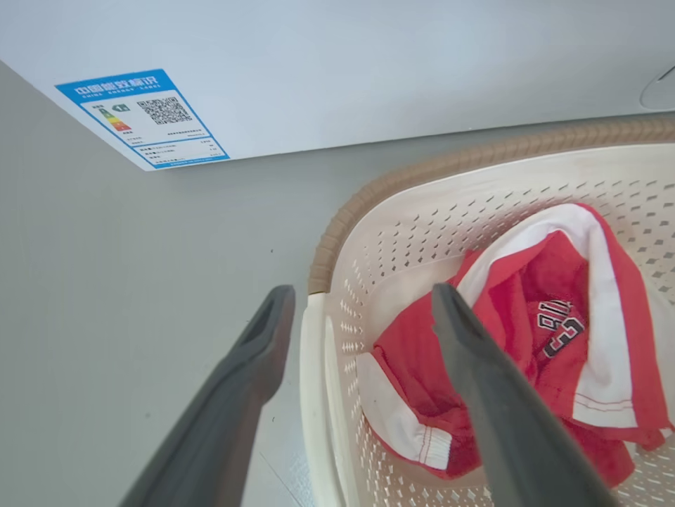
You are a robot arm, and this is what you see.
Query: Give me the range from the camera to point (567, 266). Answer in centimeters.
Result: 22.9 centimeters.
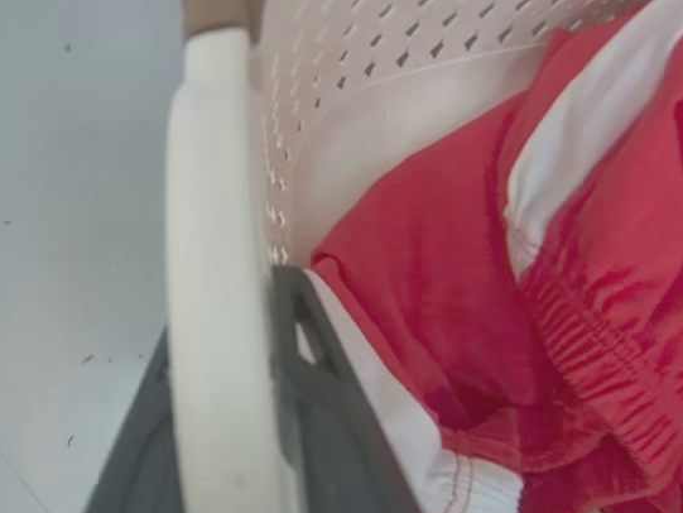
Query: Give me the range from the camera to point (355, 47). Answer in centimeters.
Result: 17.8 centimeters.
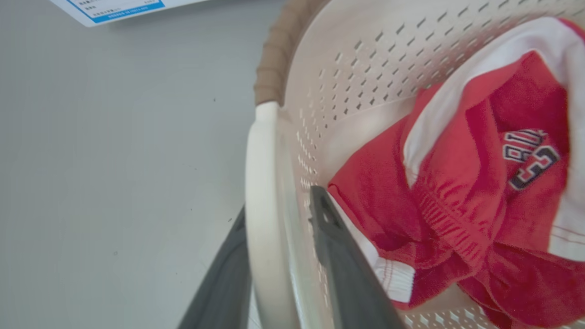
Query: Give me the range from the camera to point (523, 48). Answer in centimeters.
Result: 13.8 centimeters.
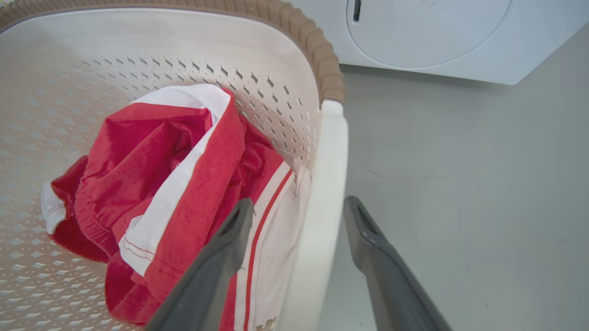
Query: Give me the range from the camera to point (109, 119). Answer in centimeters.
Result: 16.2 centimeters.
